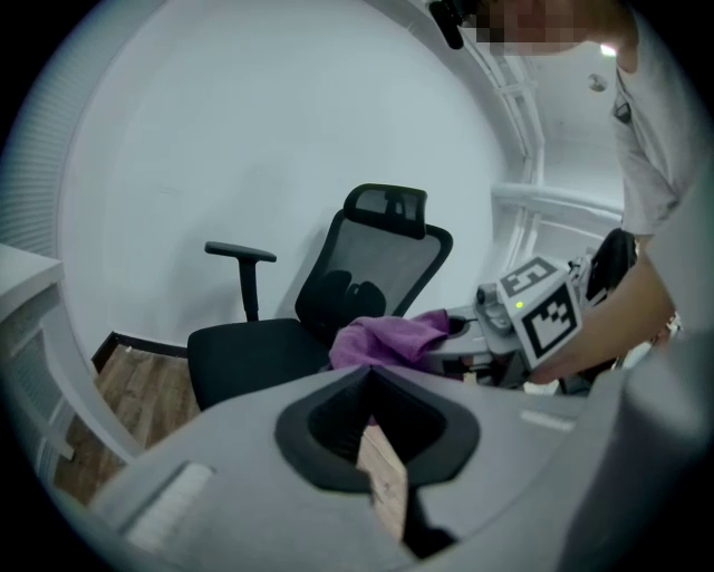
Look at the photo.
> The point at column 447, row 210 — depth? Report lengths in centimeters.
126.2 centimeters or so.
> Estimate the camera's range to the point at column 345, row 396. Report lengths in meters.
Looks like 0.077 meters.
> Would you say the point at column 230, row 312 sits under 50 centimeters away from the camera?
nope
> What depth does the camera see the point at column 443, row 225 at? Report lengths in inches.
Its depth is about 50.4 inches.
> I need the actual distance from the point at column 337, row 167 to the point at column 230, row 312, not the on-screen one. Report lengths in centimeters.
Around 93.8 centimeters.
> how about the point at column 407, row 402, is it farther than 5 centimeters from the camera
yep
